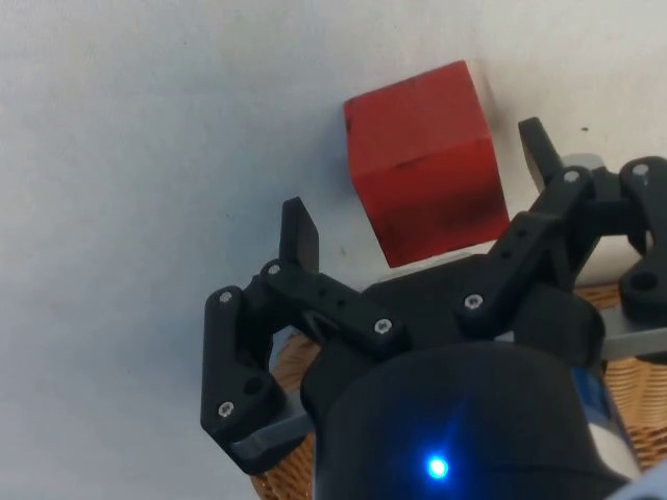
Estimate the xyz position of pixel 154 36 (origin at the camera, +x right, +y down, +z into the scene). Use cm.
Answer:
(-6.5, -8.1, 23.0)

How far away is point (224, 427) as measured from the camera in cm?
14.8

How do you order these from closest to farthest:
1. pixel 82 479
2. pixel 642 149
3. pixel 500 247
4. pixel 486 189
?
pixel 500 247 < pixel 486 189 < pixel 642 149 < pixel 82 479

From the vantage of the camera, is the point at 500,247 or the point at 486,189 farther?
the point at 486,189

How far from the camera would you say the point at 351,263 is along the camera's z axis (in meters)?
0.315

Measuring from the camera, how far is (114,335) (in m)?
0.347

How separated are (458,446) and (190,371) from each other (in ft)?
0.948

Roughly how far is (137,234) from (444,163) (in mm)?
156

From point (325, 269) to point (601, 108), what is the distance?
0.143 m

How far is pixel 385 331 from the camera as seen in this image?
0.456 ft

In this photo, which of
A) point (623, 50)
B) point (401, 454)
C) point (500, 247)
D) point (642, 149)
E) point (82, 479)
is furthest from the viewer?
point (82, 479)

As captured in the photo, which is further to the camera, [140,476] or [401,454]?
[140,476]

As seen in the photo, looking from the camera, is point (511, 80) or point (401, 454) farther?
point (511, 80)

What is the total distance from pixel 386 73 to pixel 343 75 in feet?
0.054

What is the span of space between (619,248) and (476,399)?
0.236m

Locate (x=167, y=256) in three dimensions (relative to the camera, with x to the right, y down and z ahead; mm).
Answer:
(-81, -2, 307)

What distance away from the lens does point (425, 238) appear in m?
0.234

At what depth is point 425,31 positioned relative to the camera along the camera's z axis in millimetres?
232

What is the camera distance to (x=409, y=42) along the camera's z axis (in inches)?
9.23

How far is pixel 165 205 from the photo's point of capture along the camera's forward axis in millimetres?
285

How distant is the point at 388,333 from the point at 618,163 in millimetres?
188

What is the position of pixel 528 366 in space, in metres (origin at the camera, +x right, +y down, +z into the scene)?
(0.035, 0.019, 0.117)

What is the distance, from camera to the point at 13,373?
0.367 metres
